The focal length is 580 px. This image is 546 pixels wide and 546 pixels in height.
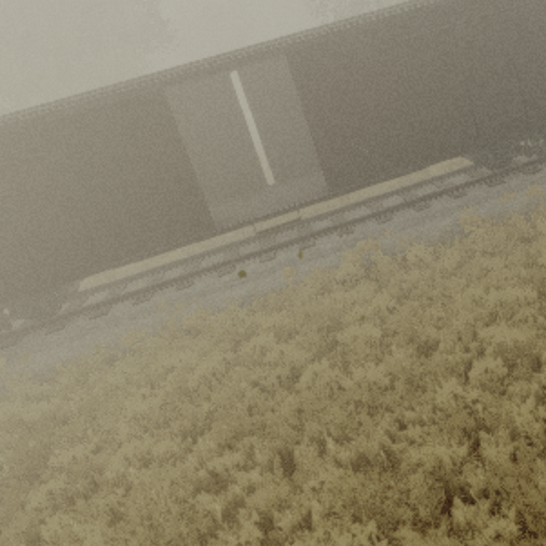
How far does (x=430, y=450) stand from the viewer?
653 centimetres

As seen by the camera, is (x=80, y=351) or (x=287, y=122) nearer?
(x=80, y=351)

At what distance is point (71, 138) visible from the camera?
44.0 feet

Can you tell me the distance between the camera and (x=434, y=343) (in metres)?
9.45

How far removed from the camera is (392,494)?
665cm

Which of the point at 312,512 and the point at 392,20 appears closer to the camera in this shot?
the point at 312,512

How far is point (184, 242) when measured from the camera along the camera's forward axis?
1406 cm

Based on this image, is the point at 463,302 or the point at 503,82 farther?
the point at 503,82

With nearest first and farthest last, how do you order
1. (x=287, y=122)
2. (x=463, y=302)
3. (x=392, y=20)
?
(x=463, y=302) < (x=392, y=20) < (x=287, y=122)

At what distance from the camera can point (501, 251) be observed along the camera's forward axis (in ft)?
37.6

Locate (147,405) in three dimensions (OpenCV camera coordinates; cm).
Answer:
(-189, 206, 1045)

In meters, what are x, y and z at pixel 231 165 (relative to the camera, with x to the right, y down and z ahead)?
(-1.09, -3.13, 16.95)

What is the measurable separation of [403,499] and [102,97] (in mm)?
10334

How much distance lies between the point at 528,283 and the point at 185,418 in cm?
612

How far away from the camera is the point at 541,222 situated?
11029 mm

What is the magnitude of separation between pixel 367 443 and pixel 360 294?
14.1 ft

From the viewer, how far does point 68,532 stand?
27.3 feet

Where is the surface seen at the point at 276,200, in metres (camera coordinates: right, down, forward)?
(0.17, -1.90, 14.95)

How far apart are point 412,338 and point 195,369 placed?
3765 millimetres

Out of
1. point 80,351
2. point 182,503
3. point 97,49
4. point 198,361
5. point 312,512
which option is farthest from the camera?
point 97,49

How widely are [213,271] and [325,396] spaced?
7.13m

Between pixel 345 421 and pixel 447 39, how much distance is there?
30.1 ft

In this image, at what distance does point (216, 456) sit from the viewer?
349 inches
